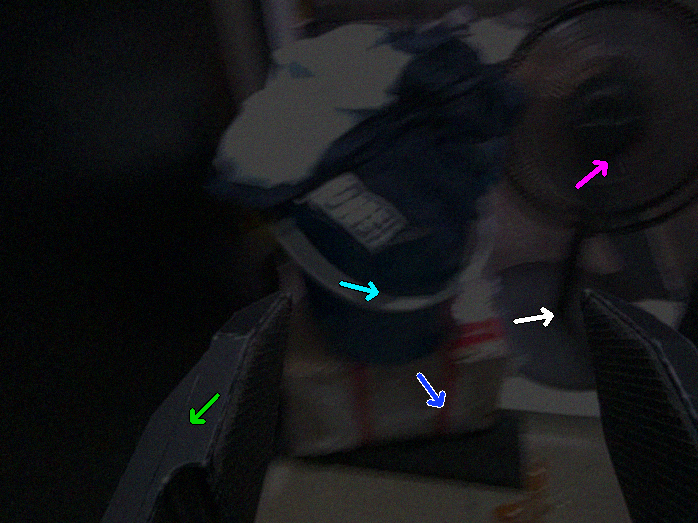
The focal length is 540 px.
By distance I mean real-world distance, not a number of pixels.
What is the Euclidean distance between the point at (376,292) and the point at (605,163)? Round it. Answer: 41 centimetres
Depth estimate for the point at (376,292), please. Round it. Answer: 58 centimetres
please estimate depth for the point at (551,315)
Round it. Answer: 102 centimetres
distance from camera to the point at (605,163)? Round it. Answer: 74 centimetres
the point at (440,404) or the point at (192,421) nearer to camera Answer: the point at (192,421)
